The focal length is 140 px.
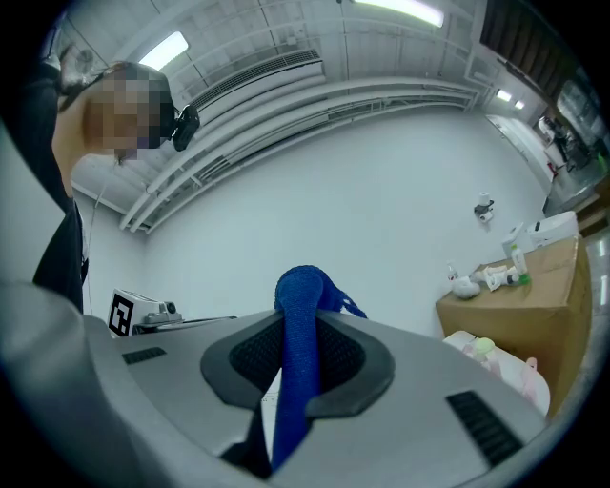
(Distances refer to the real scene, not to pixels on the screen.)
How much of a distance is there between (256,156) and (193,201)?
3.442 feet

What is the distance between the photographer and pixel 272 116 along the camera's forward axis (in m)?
1.162

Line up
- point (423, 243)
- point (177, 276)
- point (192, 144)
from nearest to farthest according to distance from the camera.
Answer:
1. point (423, 243)
2. point (192, 144)
3. point (177, 276)

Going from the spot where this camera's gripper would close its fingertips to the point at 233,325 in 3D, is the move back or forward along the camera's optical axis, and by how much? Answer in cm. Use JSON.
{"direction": "back", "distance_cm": 3.2}

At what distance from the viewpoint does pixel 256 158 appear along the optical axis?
4.660 ft

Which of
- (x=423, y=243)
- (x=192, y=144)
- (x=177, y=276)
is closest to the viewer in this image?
(x=423, y=243)

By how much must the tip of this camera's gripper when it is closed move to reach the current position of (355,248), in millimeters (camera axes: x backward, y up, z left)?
(-898, -8, -393)

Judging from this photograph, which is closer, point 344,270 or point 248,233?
point 344,270

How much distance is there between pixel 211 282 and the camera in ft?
3.895

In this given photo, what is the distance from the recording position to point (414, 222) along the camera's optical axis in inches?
37.53

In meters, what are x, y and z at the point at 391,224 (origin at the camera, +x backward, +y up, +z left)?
(-0.993, 0.118, -0.685)

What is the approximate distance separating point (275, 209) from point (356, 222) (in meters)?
0.701

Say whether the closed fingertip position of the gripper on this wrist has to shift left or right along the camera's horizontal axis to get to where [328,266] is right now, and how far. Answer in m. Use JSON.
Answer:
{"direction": "right", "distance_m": 0.198}

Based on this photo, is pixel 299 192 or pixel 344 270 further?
pixel 299 192

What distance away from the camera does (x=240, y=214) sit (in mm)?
1340

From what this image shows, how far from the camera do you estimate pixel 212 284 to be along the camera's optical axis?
1.179 metres

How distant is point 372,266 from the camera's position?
0.937m

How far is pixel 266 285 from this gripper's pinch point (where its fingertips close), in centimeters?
103.8

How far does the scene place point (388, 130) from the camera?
4.272 ft

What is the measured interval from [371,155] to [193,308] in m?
2.332

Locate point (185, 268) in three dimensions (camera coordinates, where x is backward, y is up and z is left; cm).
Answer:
(-132.1, -31.5, 128.3)

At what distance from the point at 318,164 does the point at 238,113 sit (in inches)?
36.35

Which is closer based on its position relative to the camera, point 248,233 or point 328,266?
point 328,266

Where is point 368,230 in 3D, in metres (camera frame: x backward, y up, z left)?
(-1.022, 0.073, -0.501)

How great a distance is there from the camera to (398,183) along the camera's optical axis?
108.0 cm

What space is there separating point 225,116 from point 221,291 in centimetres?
161.8

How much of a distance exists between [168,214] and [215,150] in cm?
120.7
